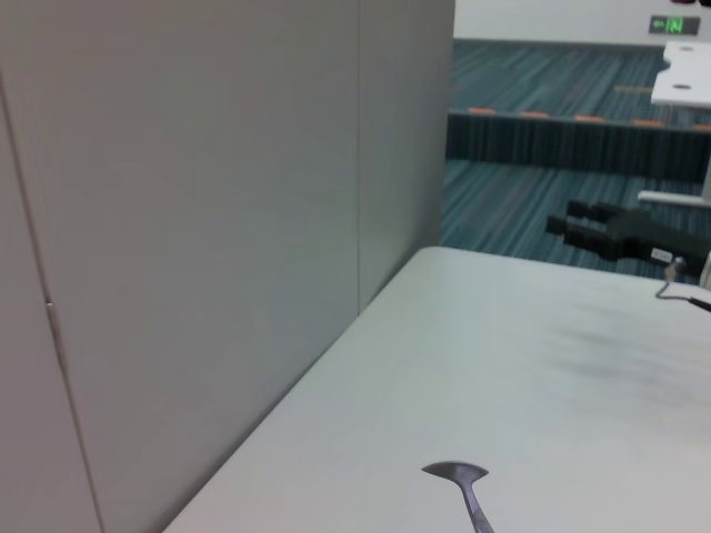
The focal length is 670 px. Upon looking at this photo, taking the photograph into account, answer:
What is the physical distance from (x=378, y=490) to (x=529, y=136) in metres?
2.730

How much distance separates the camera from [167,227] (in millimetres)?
479

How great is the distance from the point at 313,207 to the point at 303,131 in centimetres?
7.9

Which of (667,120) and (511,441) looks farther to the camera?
(667,120)

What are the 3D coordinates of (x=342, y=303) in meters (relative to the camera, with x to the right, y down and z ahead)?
(-0.006, 0.039, 0.761)

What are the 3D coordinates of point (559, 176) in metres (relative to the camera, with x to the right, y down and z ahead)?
(0.915, -0.406, 2.949)

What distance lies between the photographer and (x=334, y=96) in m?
0.672

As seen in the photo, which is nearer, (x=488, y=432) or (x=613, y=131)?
(x=488, y=432)

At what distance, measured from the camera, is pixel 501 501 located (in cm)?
54.1

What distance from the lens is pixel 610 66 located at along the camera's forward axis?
3.860m

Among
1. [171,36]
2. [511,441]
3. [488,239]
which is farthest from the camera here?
[488,239]

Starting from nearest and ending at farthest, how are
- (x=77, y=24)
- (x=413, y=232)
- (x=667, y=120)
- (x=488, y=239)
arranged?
(x=77, y=24)
(x=413, y=232)
(x=488, y=239)
(x=667, y=120)

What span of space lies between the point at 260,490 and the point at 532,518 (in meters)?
0.218

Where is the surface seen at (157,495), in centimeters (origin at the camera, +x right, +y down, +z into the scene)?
(-14.6, 17.4, 52.2)

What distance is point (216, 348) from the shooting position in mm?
558

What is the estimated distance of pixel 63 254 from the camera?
0.401m

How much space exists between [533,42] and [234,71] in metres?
4.037

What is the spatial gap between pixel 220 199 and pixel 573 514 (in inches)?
14.43

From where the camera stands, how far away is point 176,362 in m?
0.515

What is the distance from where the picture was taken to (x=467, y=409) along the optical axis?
25.45 inches

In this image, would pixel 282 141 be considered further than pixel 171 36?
Yes

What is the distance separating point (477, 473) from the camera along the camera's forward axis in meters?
0.571

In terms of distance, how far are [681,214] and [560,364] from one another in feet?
6.994
